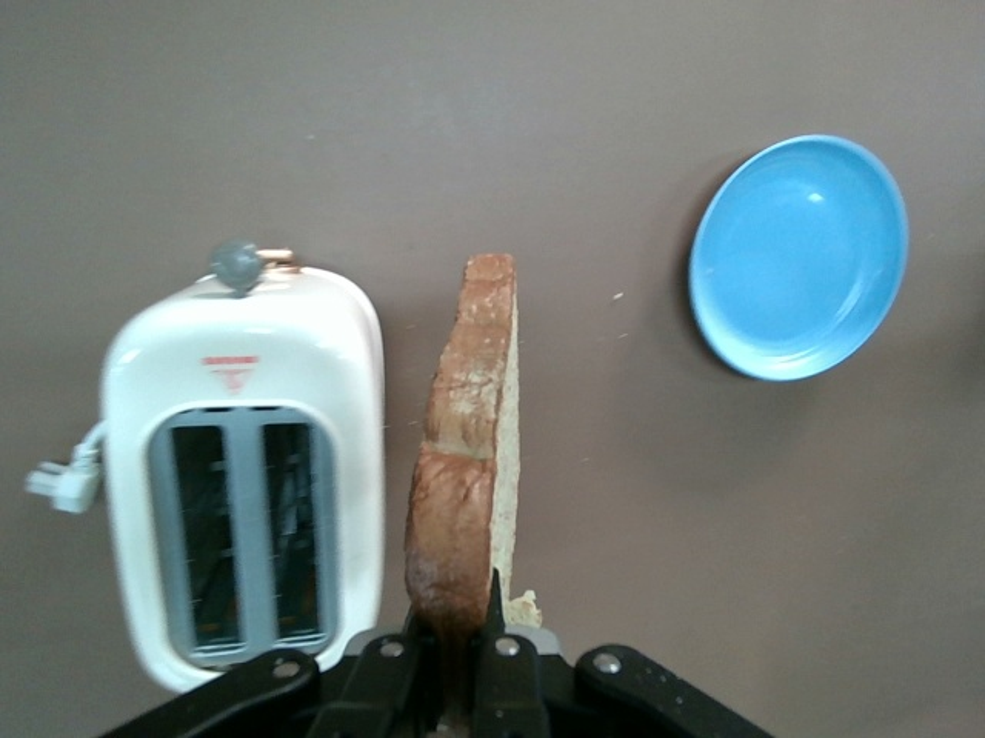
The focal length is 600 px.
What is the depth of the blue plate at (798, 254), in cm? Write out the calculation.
Real size ≈ 20.1 cm
Edges: (741, 372), (855, 144)
Size in the image = √((855 - 741)² + (372 - 144)²) = 255 px
Distance from the camera = focal length · real size / size in the image = 600 · 20.1 / 255 = 47.3 cm
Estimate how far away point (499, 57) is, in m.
0.418
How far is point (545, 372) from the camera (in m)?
0.487
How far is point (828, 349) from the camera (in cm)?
52.2
